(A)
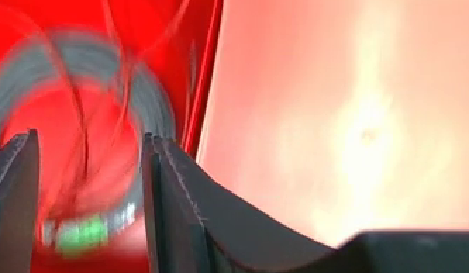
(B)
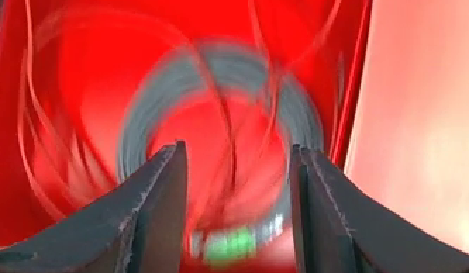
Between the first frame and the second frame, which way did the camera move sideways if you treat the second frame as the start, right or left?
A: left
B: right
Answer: B
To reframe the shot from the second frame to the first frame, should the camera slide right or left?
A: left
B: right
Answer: B
